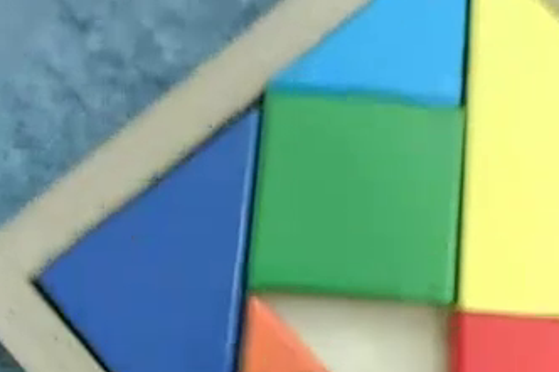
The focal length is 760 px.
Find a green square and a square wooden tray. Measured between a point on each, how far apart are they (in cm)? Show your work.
Green square: at (354, 196), depth ≈ 13.1 cm
Square wooden tray: at (63, 339), depth ≈ 12.7 cm
Gap in the image plane ≈ 5.4 cm
Depth gap = 13.1 - 12.7 = 0.4 cm
Straight-line distance = sqrt(gap in the image plane^2 + depth gap^2) = sqrt(5.4^2 + 0.4^2) = 5.4 cm
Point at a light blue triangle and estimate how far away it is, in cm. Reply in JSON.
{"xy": [389, 37], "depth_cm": 13.5}
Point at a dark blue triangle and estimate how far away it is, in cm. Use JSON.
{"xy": [154, 290], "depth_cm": 12.8}
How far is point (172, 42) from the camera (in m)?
0.141
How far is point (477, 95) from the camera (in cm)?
13.5
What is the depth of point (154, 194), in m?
0.129
